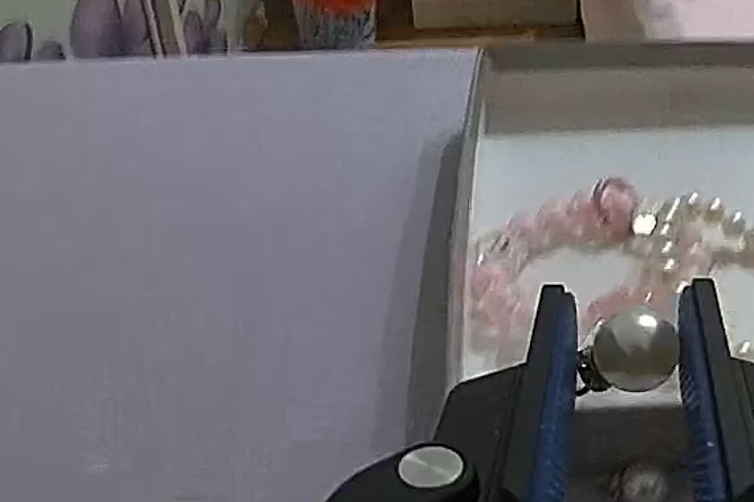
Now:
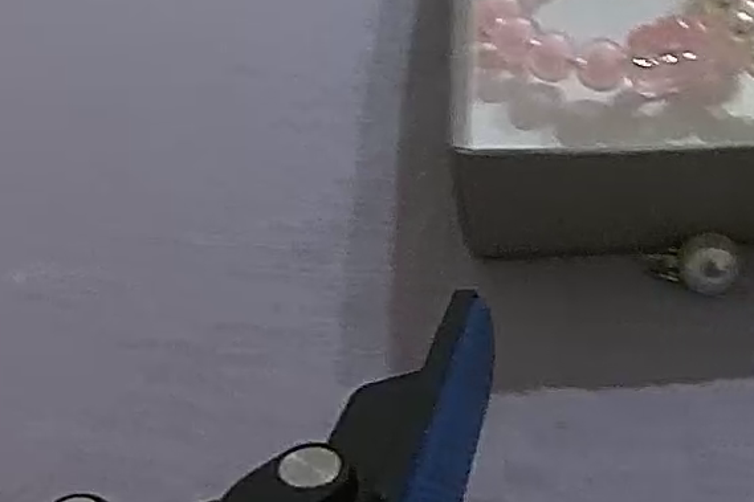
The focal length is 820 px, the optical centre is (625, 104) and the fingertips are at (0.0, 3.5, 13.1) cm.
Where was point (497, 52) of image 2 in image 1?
[485, 311]
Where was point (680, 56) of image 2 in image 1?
[631, 318]
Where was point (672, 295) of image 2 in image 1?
out of view
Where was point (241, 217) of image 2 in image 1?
[278, 433]
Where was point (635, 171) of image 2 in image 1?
[588, 420]
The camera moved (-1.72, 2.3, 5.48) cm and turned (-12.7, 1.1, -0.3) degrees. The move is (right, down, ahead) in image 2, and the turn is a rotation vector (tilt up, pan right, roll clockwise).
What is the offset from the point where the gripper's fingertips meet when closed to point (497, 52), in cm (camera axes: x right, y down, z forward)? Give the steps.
Match in image 1: (485, 311)
Lens distortion: too large to triangulate
Depth by eye ≈ 20.9 cm
Right of the camera = (x − centre x) × depth ÷ focal length = (497 − 625) × 20.9 ÷ 820 = -3.3 cm
Down from the camera = (y − centre y) × depth ÷ focal length = (52 − 104) × 20.9 ÷ 820 = -1.3 cm
From the fingertips = (right, down, depth) − fingertips = (-3.3, -1.3, 20.9) − (0.0, 3.5, 13.1) = (-3.3, -4.8, 7.8) cm
Between the fingers? no
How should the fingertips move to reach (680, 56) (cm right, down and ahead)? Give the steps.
Match in image 1: (631, 318)
Lens distortion: too large to triangulate
Depth by eye ≈ 20.8 cm
Right of the camera = (x − centre x) × depth ÷ focal length = (680 − 625) × 20.8 ÷ 820 = 1.4 cm
Down from the camera = (y − centre y) × depth ÷ focal length = (56 − 104) × 20.8 ÷ 820 = -1.2 cm
From the fingertips = (right, down, depth) − fingertips = (1.4, -1.2, 20.8) − (0.0, 3.5, 13.1) = (1.4, -4.7, 7.7) cm
Between the fingers? no
